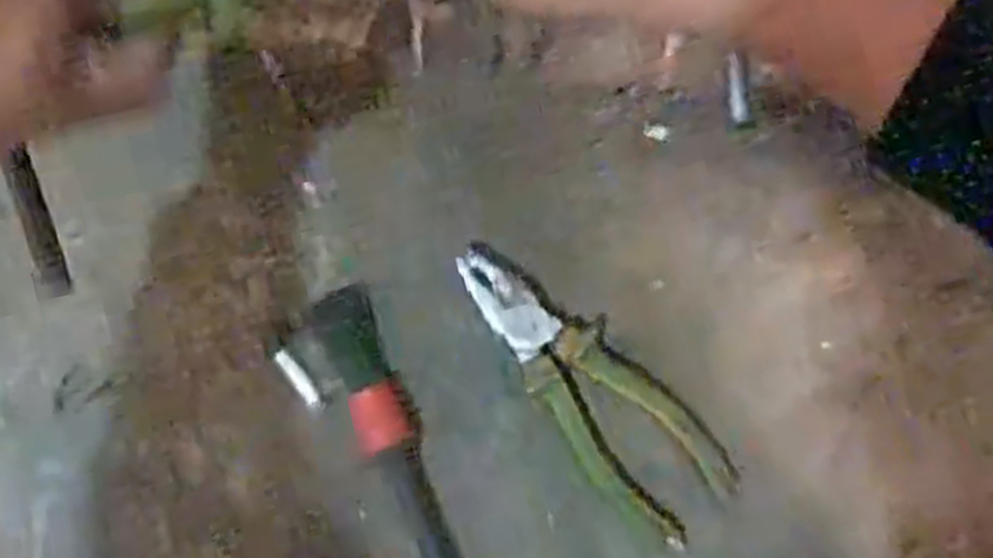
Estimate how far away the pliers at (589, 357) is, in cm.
51.6
